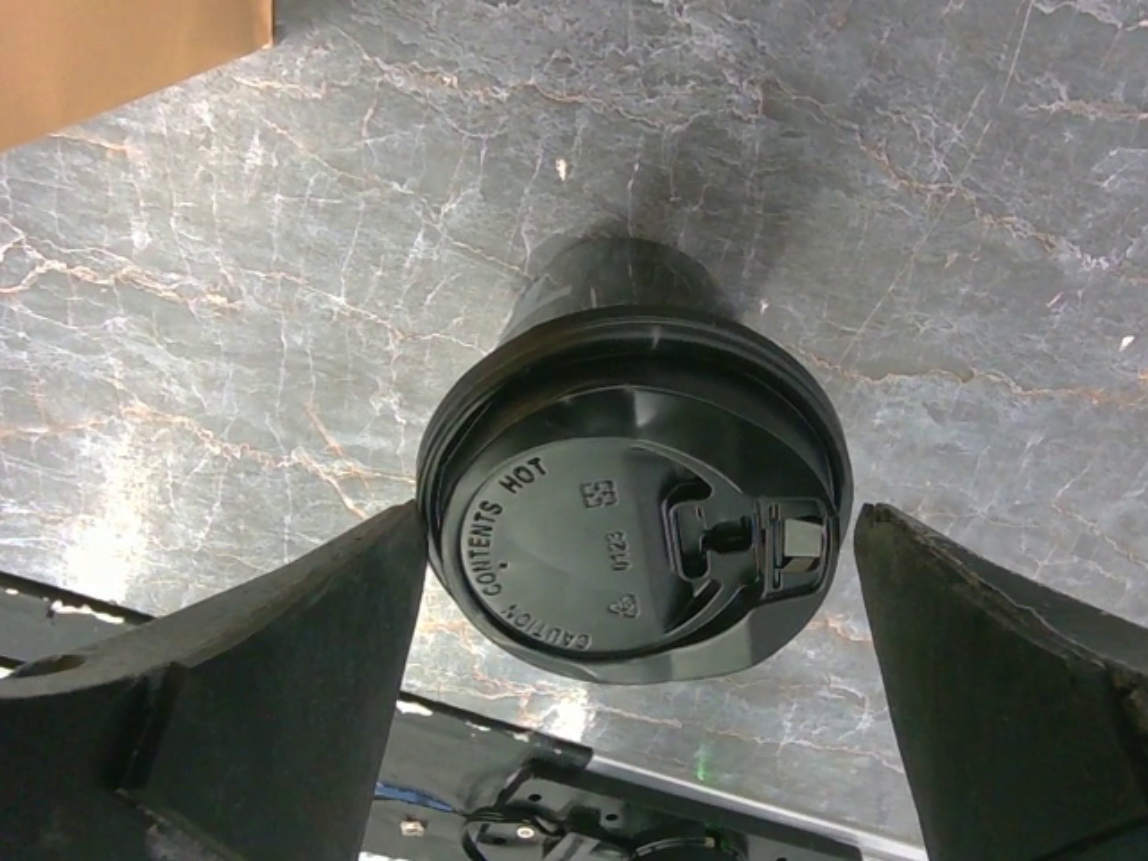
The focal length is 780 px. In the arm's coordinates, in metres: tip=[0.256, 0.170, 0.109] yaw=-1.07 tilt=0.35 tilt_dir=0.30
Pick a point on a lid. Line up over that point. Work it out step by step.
Lid: pixel (635, 521)
Where the gripper would land: (639, 520)
Offset right in the picture ≈ -0.001 m
Offset up in the picture ≈ 0.005 m
Picture right, in the arm's axes = (cos(yaw), sin(yaw)) = (cos(-1.07), sin(-1.07)) = (0.480, -0.877)
Picture up, in the arm's axes = (-sin(yaw), cos(yaw)) = (0.877, 0.480)
Move = offset right × picture right + offset up × picture up = -0.001 × (0.480, -0.877) + 0.005 × (0.877, 0.480) = (0.004, 0.003) m
New position = tip + move = (0.256, 0.170) + (0.004, 0.003) = (0.260, 0.173) m
Distance to move = √(0.004² + 0.003²) = 0.005 m
Already lined up (within 0.02 m)? 0.005 < 0.02, so yes
